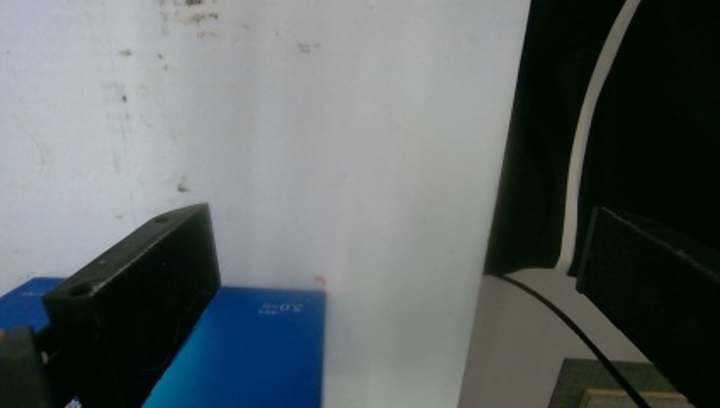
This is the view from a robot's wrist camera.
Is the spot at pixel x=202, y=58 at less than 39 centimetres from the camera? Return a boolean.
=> True
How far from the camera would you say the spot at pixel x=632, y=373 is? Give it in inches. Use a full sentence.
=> In camera coordinates, the spot at pixel x=632, y=373 has a depth of 44.7 inches.
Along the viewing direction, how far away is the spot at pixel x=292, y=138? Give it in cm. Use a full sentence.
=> From where the picture was taken, the spot at pixel x=292, y=138 is about 28.2 centimetres away.
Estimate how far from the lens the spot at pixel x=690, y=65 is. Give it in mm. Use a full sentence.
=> In camera coordinates, the spot at pixel x=690, y=65 has a depth of 298 millimetres.
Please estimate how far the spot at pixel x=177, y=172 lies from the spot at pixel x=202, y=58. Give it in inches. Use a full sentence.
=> The segment joining the spot at pixel x=177, y=172 and the spot at pixel x=202, y=58 has a length of 3.5 inches.
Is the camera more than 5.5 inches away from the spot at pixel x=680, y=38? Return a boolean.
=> True
